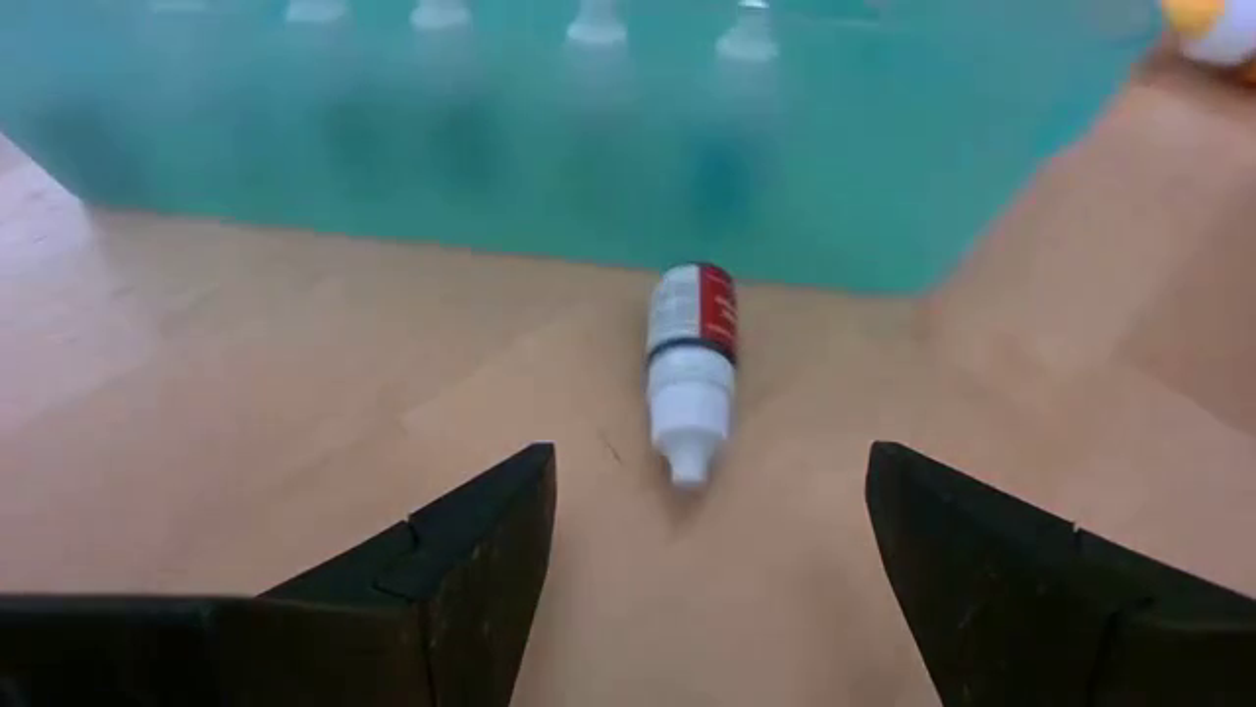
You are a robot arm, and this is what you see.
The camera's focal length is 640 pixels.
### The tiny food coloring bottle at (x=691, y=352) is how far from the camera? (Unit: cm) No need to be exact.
12

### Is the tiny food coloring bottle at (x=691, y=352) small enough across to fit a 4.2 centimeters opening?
yes

